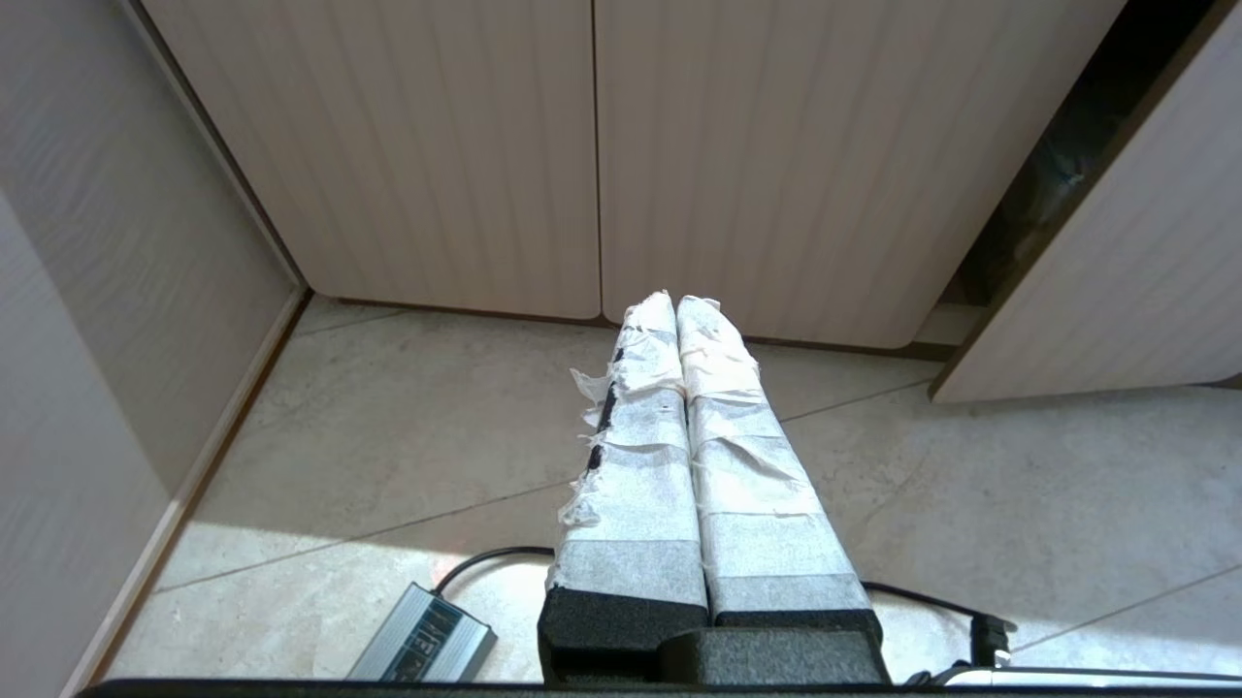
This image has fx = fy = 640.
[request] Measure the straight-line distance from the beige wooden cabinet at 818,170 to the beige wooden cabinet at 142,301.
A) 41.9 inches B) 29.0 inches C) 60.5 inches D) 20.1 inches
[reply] B)
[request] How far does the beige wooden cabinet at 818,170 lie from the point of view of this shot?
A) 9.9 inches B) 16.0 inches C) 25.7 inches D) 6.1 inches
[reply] C)
